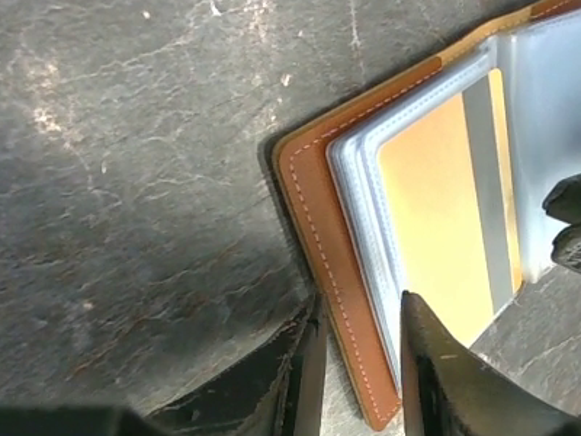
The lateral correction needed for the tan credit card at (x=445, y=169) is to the right.
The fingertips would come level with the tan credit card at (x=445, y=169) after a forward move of 1.4 inches.
